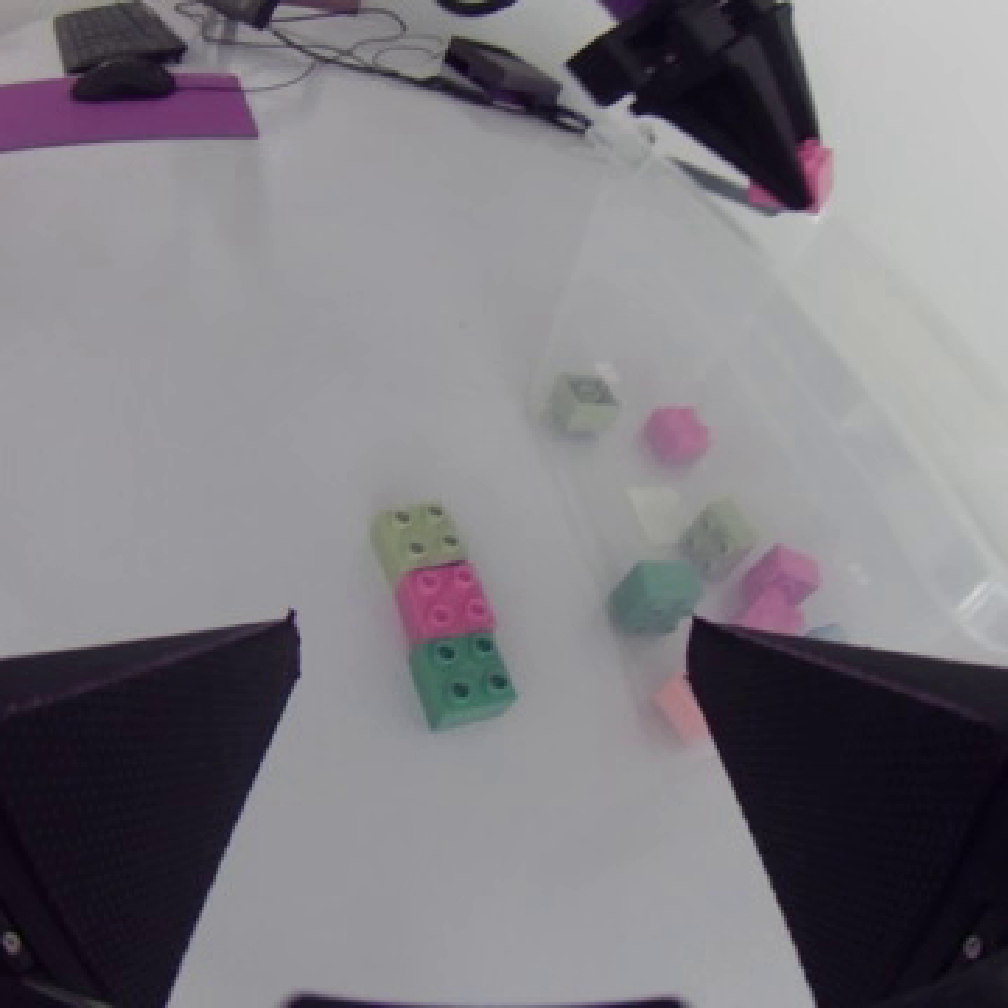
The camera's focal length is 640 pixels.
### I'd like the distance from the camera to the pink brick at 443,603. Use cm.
25.2 cm

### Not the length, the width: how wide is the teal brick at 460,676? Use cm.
3.5 cm

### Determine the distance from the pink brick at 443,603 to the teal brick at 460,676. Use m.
0.032 m

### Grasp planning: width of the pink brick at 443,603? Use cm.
3.5 cm

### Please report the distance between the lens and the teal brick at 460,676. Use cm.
23.2 cm

